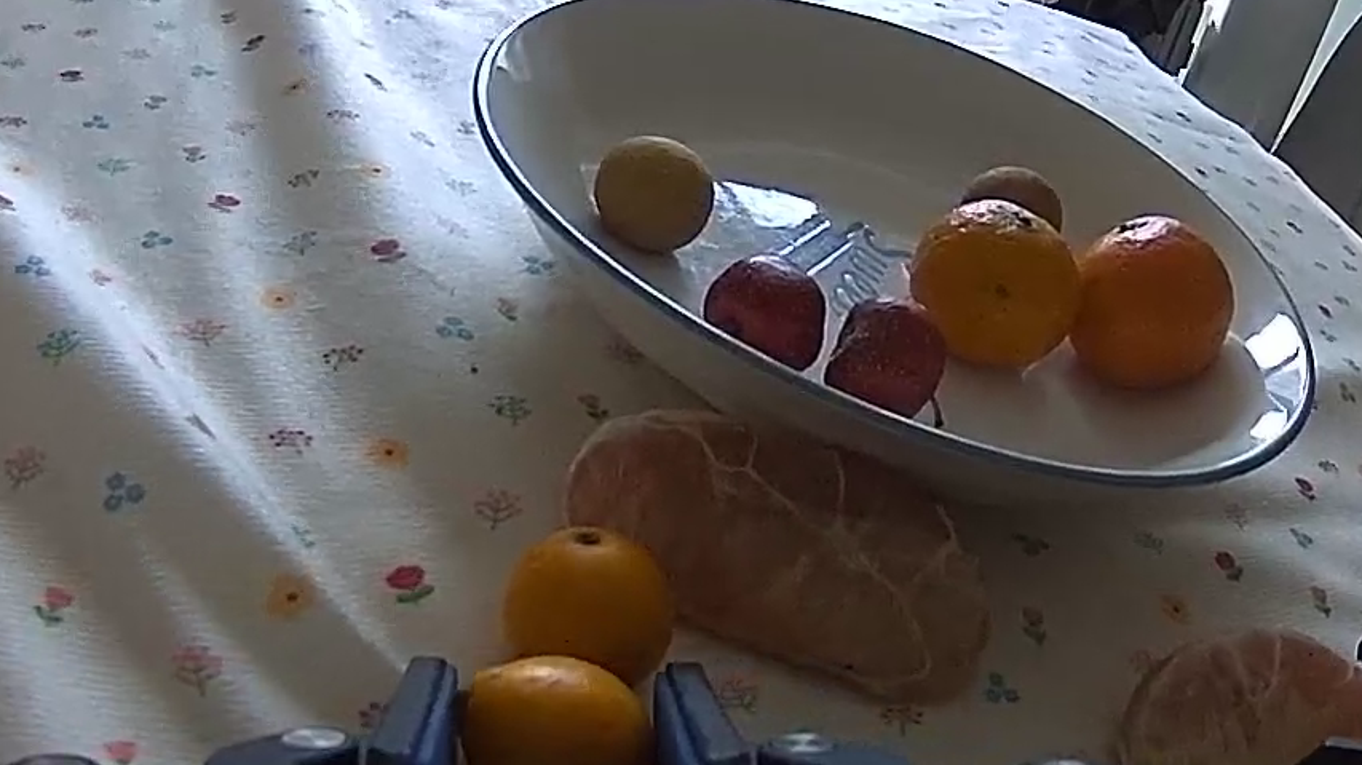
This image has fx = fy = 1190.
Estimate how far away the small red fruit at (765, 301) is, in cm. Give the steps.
Physical size ≈ 2.4 cm
Edge pixels: (719, 277), (823, 333)
Size in the image = sqrt((823 - 719)^2 + (333 - 277)^2) = 118 px
Distance from the camera = focal length * physical size / size in the image = 1190 * 2.4 / 118 = 24.2 cm
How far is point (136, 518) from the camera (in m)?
0.19
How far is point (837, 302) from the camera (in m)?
0.28
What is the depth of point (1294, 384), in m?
0.23
